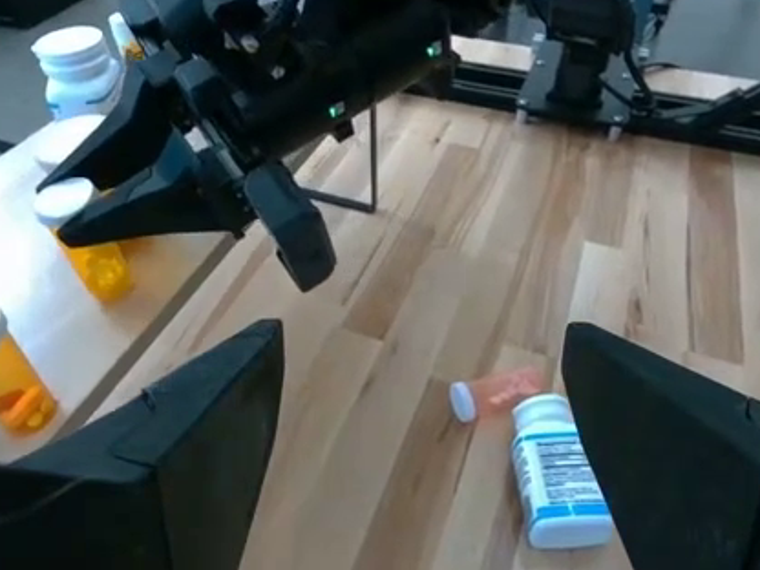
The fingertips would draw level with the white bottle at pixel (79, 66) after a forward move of 27.2cm.
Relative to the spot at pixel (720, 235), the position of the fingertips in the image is lower.
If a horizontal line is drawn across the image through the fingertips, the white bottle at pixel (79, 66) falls above it.
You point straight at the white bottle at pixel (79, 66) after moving 19.3cm left and 3.7cm up.
